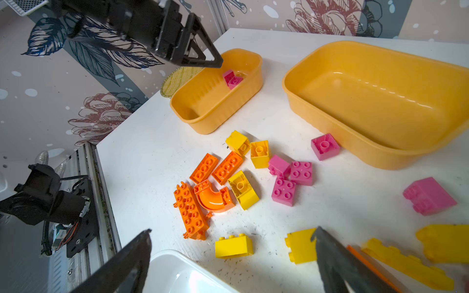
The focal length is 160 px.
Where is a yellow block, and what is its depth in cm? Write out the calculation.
Pixel: (411, 264)
Edge pixels: (404, 273), (413, 255)
Apparent size = √((413 − 404)² + (273 − 255)²) = 20 px
Physical size ≈ 2.1 cm
Distance from the camera = focal length × physical size ÷ apparent size = 160 × 2.1 ÷ 20 = 16.8 cm
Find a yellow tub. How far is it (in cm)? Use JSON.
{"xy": [388, 100], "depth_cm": 29.3}
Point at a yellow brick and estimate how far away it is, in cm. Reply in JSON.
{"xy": [232, 247], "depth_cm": 23.0}
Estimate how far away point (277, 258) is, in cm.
23.2
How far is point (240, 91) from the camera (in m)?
0.383
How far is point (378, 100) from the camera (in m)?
0.300
